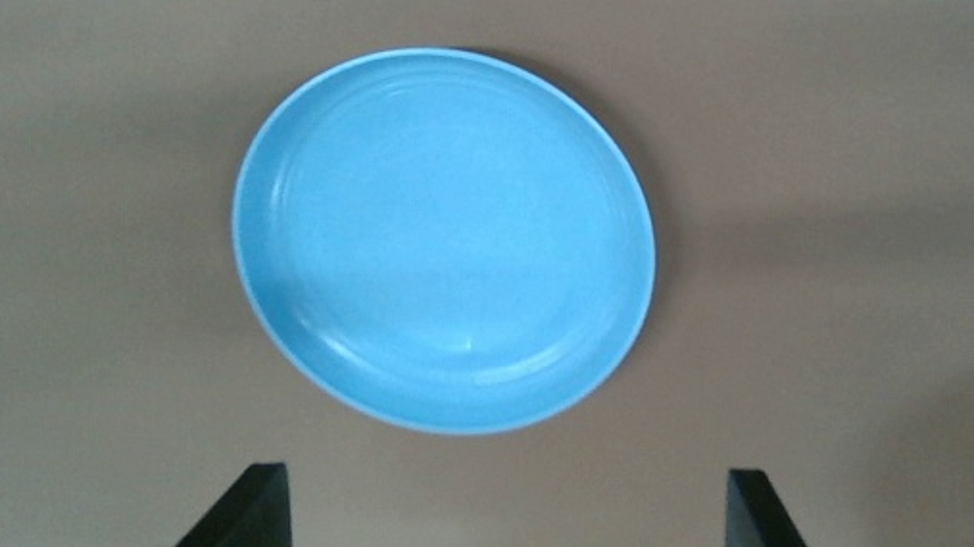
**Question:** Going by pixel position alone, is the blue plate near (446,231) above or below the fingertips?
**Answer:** The blue plate near (446,231) appears above the fingertips in the image.

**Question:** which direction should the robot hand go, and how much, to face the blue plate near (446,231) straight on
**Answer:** Approximately 0.044m left and 0.029m up.

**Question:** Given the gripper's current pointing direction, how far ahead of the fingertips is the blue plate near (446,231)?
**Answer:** Still 0.204m.

